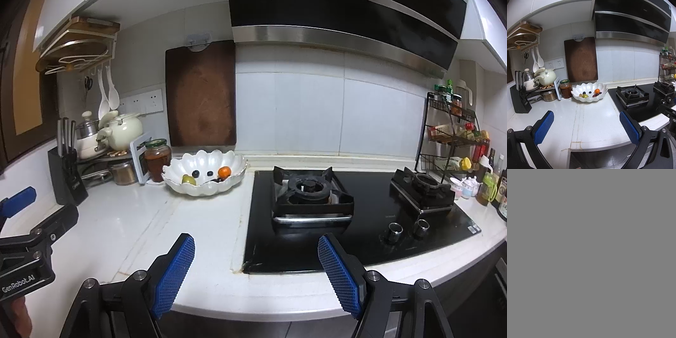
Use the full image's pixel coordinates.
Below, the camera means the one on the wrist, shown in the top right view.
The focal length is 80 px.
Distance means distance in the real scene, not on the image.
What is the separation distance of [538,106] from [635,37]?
1029 mm

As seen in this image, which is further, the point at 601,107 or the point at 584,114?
the point at 601,107

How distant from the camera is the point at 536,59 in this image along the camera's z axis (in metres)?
0.565

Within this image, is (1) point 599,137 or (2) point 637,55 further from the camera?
(2) point 637,55

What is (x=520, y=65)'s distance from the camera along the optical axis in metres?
0.531

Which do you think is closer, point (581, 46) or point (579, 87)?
point (581, 46)

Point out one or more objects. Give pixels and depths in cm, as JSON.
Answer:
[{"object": "scalloped white bowl", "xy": [589, 100], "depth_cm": 50.7}]

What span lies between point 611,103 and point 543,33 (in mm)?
868

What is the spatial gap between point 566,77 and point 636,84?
0.735 m

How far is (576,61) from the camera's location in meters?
0.659

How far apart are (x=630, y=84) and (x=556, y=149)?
0.831 meters

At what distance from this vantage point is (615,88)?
721 mm

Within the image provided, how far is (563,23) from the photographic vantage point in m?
0.523

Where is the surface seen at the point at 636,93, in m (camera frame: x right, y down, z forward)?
(0.340, 0.064, 0.537)

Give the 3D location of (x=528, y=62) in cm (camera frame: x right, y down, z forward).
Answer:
(-59.6, -22.7, 56.6)

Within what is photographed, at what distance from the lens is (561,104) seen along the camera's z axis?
552 mm

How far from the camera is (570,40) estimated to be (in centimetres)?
59.5

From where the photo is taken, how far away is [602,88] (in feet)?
2.232
